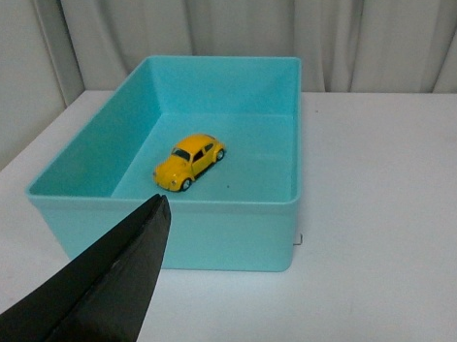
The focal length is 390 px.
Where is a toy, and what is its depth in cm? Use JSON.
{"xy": [198, 151], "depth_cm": 46.5}
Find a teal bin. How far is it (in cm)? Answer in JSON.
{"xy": [154, 108], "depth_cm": 59.6}
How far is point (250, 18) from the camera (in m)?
0.603
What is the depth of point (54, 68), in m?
0.609
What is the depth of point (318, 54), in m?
0.621
